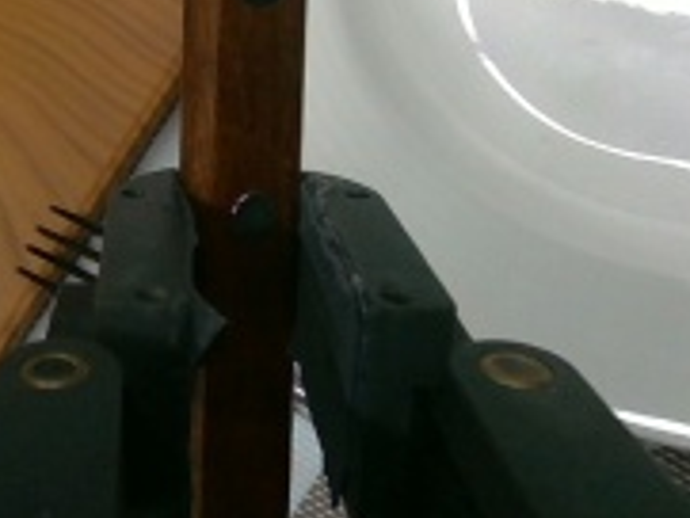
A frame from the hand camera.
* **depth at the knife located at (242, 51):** 9 centimeters.
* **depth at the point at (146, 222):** 9 centimeters.
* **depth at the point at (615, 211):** 18 centimeters.
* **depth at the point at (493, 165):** 18 centimeters.
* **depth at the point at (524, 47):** 19 centimeters.
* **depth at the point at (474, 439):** 7 centimeters.
